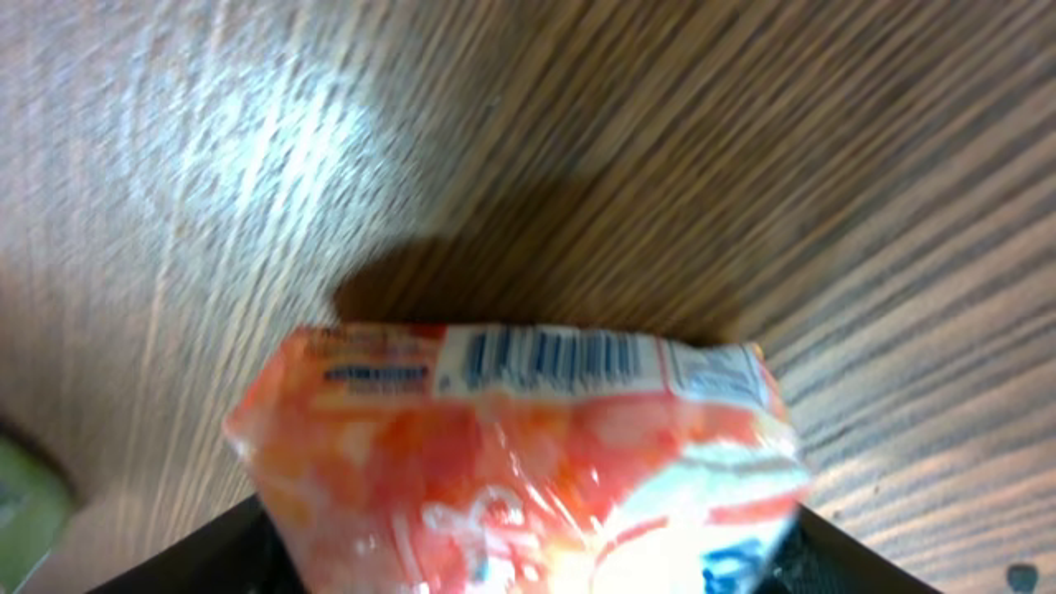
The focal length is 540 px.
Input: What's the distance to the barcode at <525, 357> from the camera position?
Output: 7.5 cm.
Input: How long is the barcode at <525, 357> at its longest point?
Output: 2.4 cm.
